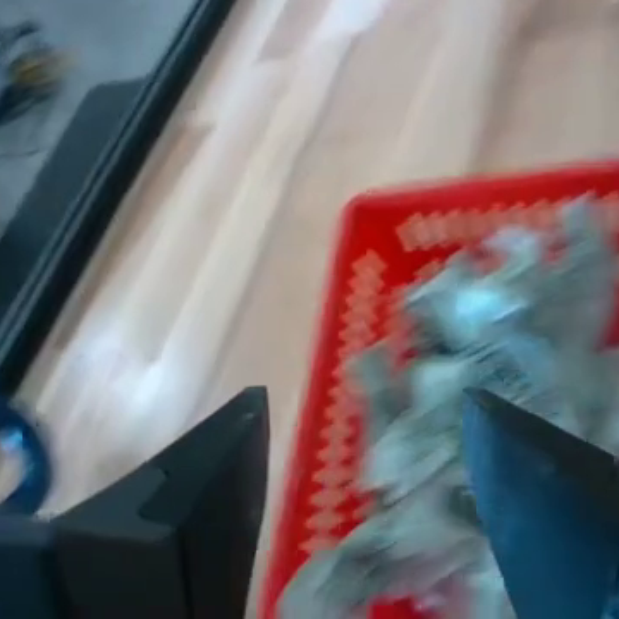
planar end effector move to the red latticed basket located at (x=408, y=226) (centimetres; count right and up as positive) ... 2, 2
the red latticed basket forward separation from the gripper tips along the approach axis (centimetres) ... 10
